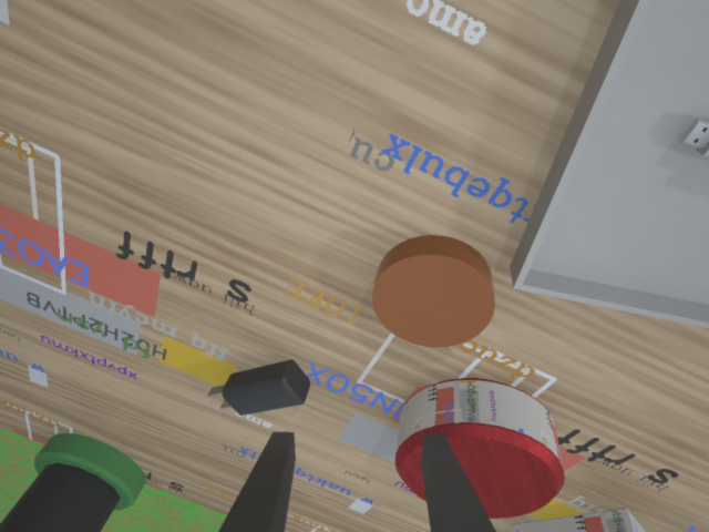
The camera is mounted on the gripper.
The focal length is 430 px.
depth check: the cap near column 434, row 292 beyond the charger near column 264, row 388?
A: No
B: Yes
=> A
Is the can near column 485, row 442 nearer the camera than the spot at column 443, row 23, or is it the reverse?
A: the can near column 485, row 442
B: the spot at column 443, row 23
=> B
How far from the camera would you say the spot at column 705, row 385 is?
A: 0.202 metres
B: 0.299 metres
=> A
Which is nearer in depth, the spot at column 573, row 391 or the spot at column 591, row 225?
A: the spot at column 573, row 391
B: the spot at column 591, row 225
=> B
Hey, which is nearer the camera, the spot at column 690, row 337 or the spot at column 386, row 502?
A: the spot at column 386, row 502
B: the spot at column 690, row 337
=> B
